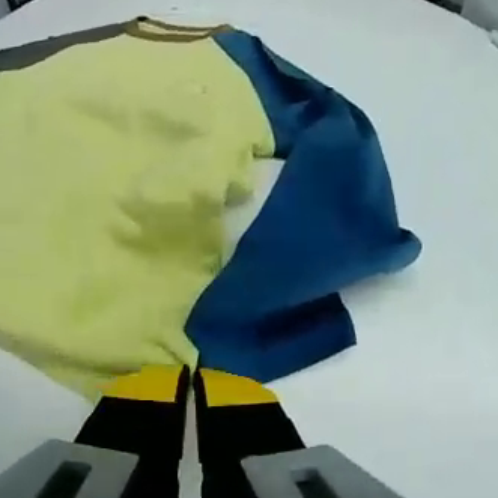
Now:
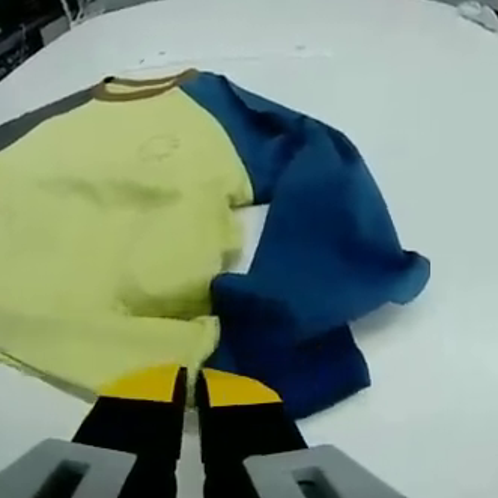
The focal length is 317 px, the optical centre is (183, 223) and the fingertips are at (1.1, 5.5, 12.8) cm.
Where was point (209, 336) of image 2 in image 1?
[205, 273]
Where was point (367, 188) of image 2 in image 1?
[377, 163]
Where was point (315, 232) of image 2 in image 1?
[326, 191]
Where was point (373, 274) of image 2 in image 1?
[370, 244]
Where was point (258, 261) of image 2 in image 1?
[267, 209]
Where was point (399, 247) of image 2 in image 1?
[396, 223]
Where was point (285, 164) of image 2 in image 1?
[306, 127]
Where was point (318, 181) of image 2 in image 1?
[334, 147]
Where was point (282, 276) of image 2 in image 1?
[287, 228]
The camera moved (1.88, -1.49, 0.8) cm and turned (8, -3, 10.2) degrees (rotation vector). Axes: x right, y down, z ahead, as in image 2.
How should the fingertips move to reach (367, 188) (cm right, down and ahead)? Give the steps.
In image 1: (377, 163)
Lens distortion: too large to triangulate
Depth by eye ~ 16.4 cm
Right of the camera ~ 10.8 cm
Down from the camera ~ -2.0 cm
Offset = (right, down, depth) - fingertips = (10.8, -2.0, 16.4) - (1.1, 5.5, 12.8) = (9.7, -7.5, 3.6) cm
Between the fingers? no
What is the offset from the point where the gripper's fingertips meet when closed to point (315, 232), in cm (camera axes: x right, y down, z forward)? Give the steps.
In image 1: (326, 191)
Lens distortion: too large to triangulate
Depth by eye ~ 16.5 cm
Right of the camera ~ 7.3 cm
Down from the camera ~ 0.5 cm
Offset = (right, down, depth) - fingertips = (7.3, 0.5, 16.5) - (1.1, 5.5, 12.8) = (6.2, -5.0, 3.7) cm
Between the fingers? no
